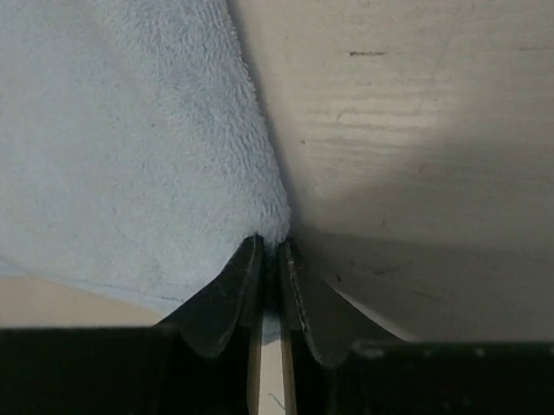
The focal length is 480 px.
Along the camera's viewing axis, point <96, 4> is 15.8 centimeters out.
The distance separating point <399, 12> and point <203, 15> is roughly 5.7 centimeters.
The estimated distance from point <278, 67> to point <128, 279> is 14.4 centimeters.
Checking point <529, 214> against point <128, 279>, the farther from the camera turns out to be point <128, 279>.
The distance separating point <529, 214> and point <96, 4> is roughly 14.6 centimeters.
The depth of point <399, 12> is 10.4 centimeters.
